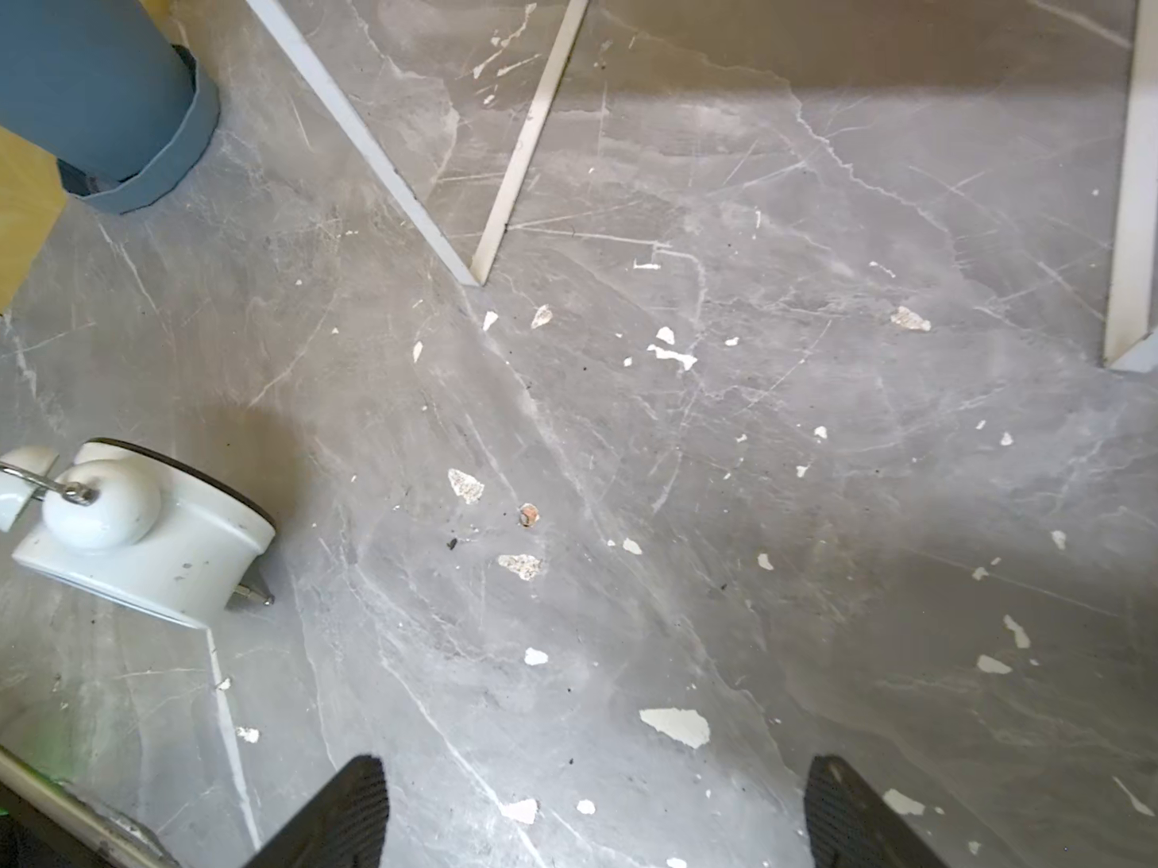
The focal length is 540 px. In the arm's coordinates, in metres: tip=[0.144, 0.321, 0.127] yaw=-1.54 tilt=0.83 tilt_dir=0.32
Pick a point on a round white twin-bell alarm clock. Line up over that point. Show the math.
Round white twin-bell alarm clock: pixel (147, 534)
Where the gripper would land: (679, 725)
Offset right in the image ≈ -0.192 m
Offset up in the image ≈ 0.064 m
Image right, in the arm's axes = (cos(yaw), sin(yaw)) = (cos(-1.54), sin(-1.54)) = (0.031, -1.000)
Image up, in the arm's axes = (-sin(yaw), cos(yaw)) = (1.000, 0.031)
Move = offset right × image right + offset up × image up = -0.192 × (0.031, -1.000) + 0.064 × (1.000, 0.031) = (0.058, 0.194) m
New position = tip + move = (0.144, 0.321) + (0.058, 0.194) = (0.202, 0.515) m
Distance to move = √(0.058² + 0.194²) = 0.202 m
Already lined up (within 0.02 m)? 0.202 ≥ 0.02, so no
